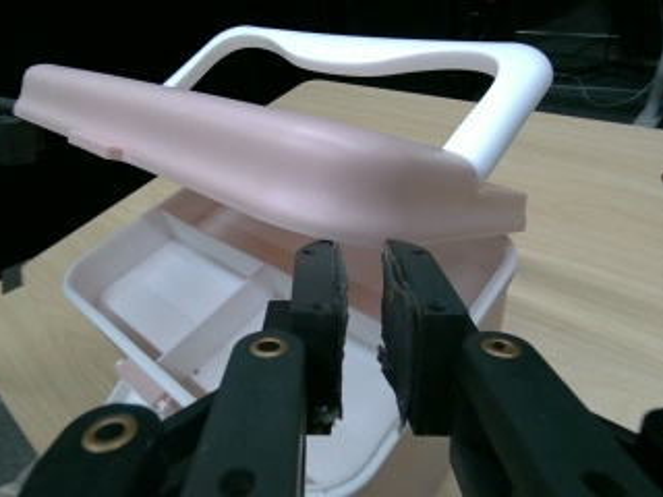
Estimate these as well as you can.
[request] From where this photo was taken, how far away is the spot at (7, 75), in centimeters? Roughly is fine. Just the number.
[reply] 89
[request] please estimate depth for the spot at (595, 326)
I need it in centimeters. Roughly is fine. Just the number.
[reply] 32
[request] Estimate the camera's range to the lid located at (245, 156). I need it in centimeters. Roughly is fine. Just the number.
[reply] 11
